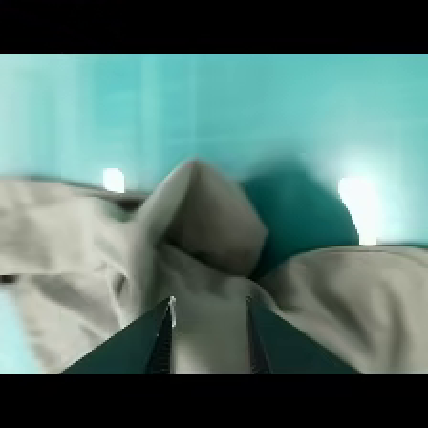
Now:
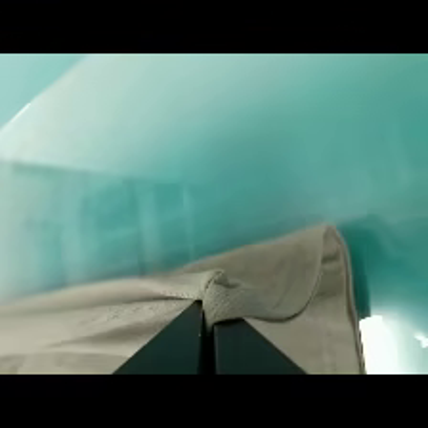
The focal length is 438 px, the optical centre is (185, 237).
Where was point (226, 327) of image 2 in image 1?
on the gripper
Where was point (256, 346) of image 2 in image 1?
on the gripper
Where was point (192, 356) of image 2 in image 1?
on the gripper
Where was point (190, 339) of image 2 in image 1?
on the gripper
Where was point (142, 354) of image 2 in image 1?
on the gripper
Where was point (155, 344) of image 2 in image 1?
on the gripper
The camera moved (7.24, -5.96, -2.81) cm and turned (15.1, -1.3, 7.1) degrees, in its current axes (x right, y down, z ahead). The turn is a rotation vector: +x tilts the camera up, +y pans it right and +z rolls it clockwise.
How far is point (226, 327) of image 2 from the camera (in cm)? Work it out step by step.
Same point in image 1: it moves with the camera, so can't triangulate
Depth by eye ≈ 16.0 cm
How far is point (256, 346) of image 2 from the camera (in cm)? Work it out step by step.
Same point in image 1: it moves with the camera, so can't triangulate
Depth by eye ≈ 14.2 cm
